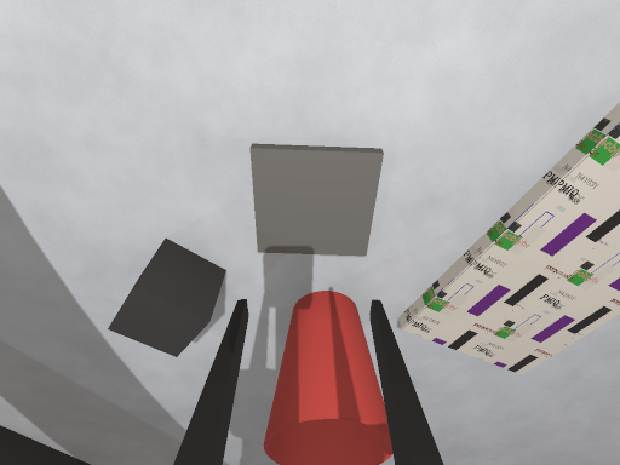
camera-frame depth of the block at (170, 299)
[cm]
22.2 centimetres
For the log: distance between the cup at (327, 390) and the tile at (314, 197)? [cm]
12.0 centimetres
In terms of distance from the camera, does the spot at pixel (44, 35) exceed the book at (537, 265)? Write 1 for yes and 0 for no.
0
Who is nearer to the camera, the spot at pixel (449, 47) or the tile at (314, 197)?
the spot at pixel (449, 47)
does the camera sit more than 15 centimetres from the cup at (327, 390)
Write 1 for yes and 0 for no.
1
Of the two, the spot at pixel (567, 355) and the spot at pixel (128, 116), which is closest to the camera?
the spot at pixel (128, 116)
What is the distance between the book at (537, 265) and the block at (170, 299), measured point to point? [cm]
26.1 centimetres
